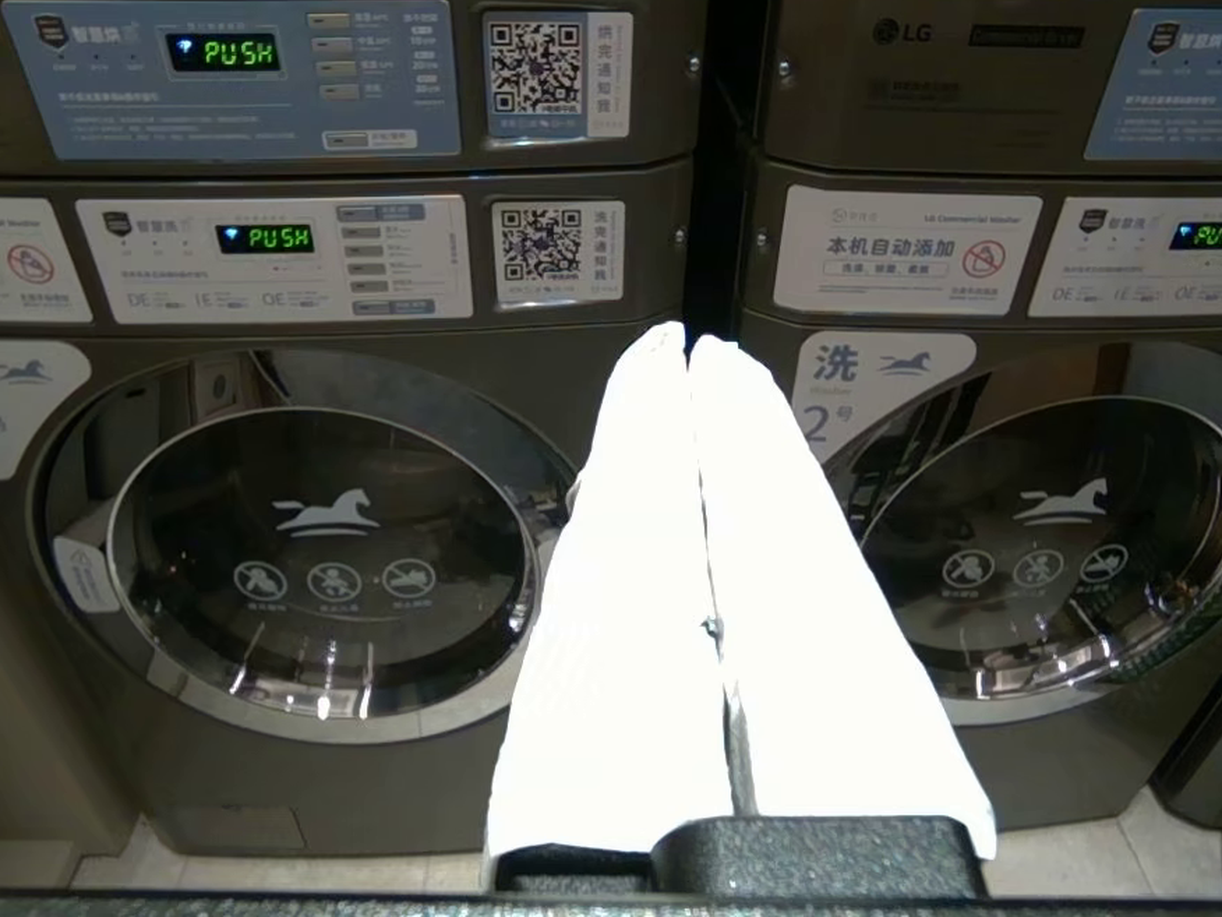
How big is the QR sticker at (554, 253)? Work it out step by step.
Physical size ≈ 9.7 cm
Endpoints: (496, 254), (622, 252)
Size in the image = √((622 − 496)² + (254 − 252)²) = 126 px
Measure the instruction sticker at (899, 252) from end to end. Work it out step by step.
Physical size ≈ 19.3 cm
Endpoints: (779, 247), (1024, 258)
Size in the image = √((1024 − 779)² + (258 − 247)²) = 245 px
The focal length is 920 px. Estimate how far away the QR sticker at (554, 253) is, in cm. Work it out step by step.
Distance = focal length × physical size / size in the image = 920 × 9.7 / 126 = 70.8 cm
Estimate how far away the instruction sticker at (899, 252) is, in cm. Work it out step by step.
Distance = focal length × physical size / size in the image = 920 × 19.3 / 245 = 72.5 cm
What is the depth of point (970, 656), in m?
1.058
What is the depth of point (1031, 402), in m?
0.822
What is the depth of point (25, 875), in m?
1.190
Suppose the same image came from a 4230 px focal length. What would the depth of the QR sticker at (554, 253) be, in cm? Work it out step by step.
Distance = focal length × physical size / size in the image = 4230 × 9.7 / 126 = 325.6 cm
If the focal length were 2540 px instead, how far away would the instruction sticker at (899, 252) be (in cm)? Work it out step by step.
Distance = focal length × physical size / size in the image = 2540 × 19.3 / 245 = 200.1 cm
